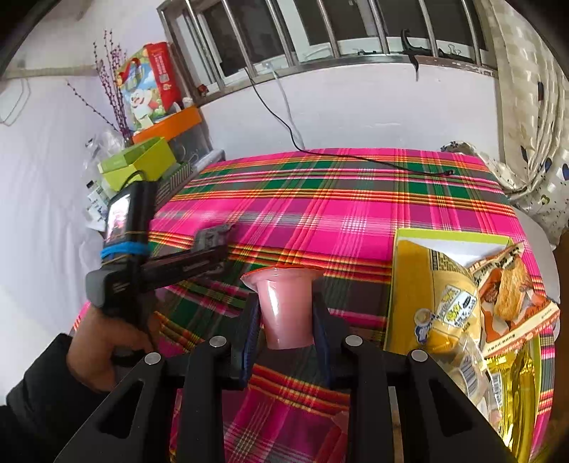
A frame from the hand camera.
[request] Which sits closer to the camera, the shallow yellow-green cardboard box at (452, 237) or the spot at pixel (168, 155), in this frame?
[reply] Closer: the shallow yellow-green cardboard box at (452, 237)
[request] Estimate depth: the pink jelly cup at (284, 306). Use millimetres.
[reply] Looks like 105 mm.
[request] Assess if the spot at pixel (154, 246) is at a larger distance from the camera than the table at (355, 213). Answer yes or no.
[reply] yes
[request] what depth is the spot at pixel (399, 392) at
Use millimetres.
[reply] Around 61 mm.
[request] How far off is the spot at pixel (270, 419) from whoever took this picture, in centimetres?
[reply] Close to 13.9 cm.
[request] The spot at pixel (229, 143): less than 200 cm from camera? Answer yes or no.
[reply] yes
